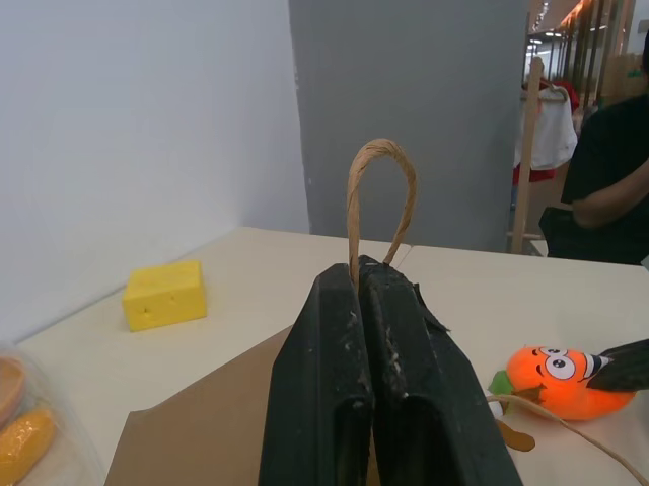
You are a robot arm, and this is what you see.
The distance between the camera and the point at (79,307) comes out to 580 millimeters.
Checking the point at (609,378) against the point at (151,280), the farther from the camera turns out to be the point at (151,280).
The camera sees the point at (389,307) at a depth of 70 millimeters.
The point at (163,301) is farther from the camera than the point at (407,310) by 439 millimeters.
The point at (596,137) is at a depth of 918 millimeters.
The distance of the point at (389,307) from the point at (407,310) is about 3 millimeters.
Taking depth into account, the point at (596,137) and the point at (163,301) are 986 millimeters apart.
